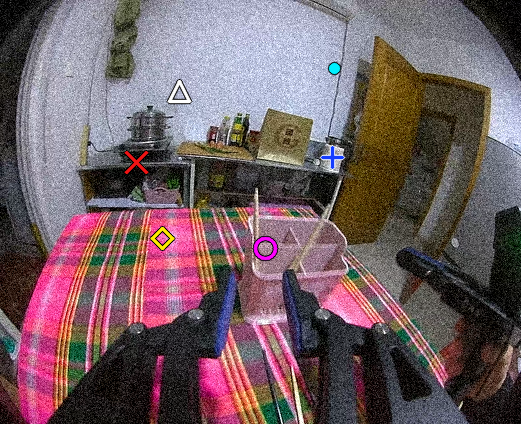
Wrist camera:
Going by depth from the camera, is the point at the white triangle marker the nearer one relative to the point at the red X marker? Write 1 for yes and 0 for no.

0

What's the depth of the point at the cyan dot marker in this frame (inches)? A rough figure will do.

Roughly 49 inches.

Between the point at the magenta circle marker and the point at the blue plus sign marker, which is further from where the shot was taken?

My answer is the point at the blue plus sign marker.

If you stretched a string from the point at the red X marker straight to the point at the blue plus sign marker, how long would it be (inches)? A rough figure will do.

Straight line: 47 inches.

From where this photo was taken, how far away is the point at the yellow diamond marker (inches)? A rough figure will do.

17 inches.

